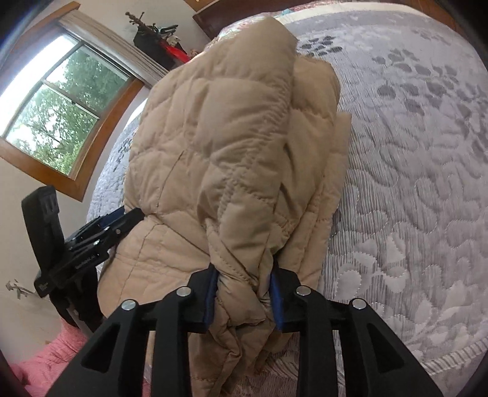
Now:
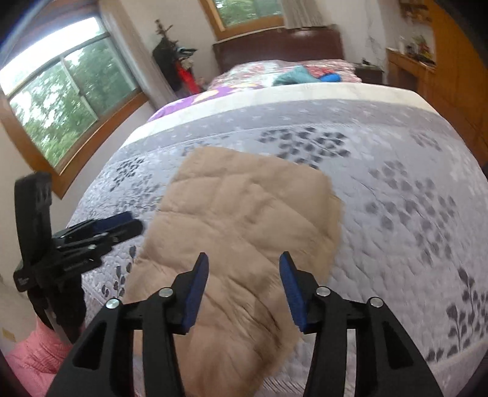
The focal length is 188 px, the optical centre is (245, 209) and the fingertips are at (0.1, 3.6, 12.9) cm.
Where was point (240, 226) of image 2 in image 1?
[188, 135]
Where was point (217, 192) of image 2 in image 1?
[168, 111]
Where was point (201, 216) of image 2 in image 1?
[156, 144]
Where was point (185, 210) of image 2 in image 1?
[143, 147]
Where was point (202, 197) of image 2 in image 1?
[155, 125]
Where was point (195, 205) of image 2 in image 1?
[150, 137]
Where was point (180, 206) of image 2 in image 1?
[140, 145]
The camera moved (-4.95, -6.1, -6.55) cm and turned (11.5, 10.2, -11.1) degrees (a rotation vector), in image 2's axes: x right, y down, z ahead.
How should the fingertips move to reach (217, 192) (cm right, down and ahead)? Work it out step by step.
Same point in image 1: (168, 111)
Lens distortion: too large to triangulate
Estimated depth ≈ 24.9 cm
Right of the camera = (x − centre x) × depth ÷ focal length = (217 − 245) × 24.9 ÷ 188 = -3.7 cm
Down from the camera = (y − centre y) × depth ÷ focal length = (192 − 209) × 24.9 ÷ 188 = -2.3 cm
Offset = (right, down, depth) − fingertips = (-3.7, -2.3, 24.9) − (0.1, 3.6, 12.9) = (-3.8, -5.9, 12.0) cm
If I closed now, would that point be between the fingertips? no
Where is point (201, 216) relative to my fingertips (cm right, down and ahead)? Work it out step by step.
Same point in image 1: (156, 144)
Lens distortion: too large to triangulate
Estimated depth ≈ 24.1 cm
Right of the camera = (x − centre x) × depth ÷ focal length = (201 − 245) × 24.1 ÷ 188 = -5.6 cm
Down from the camera = (y − centre y) × depth ÷ focal length = (216 − 209) × 24.1 ÷ 188 = 0.9 cm
Offset = (right, down, depth) − fingertips = (-5.6, 0.9, 24.1) − (0.1, 3.6, 12.9) = (-5.7, -2.7, 11.2) cm
If I closed now, would that point be between the fingertips? no
